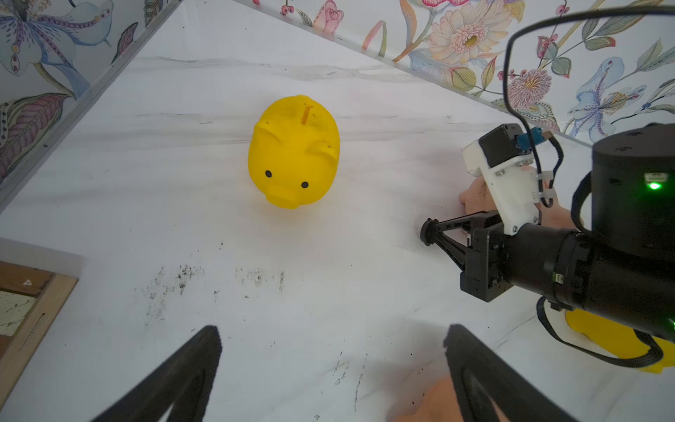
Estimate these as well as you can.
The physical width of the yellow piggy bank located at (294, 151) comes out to 9 cm.
